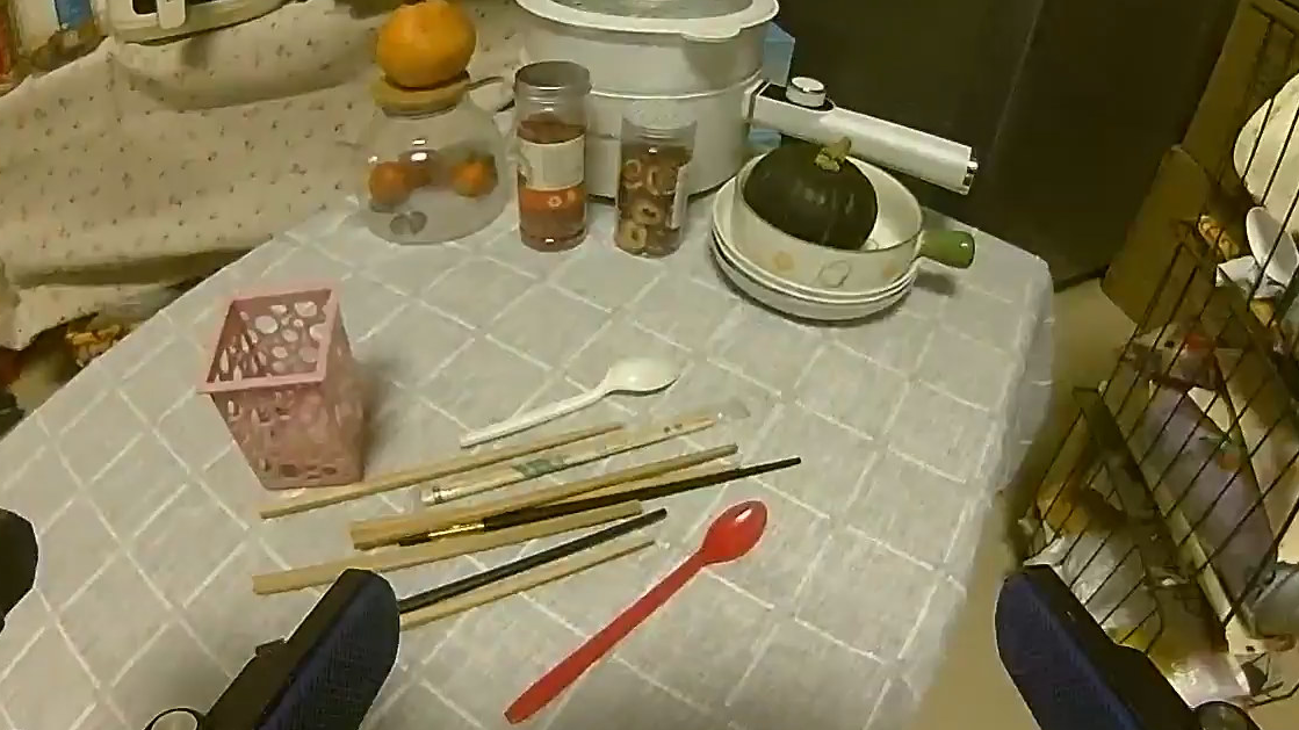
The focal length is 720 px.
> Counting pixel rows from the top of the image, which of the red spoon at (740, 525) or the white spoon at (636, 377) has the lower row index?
the white spoon
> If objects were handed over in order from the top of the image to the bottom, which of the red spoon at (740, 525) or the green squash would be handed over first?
the green squash
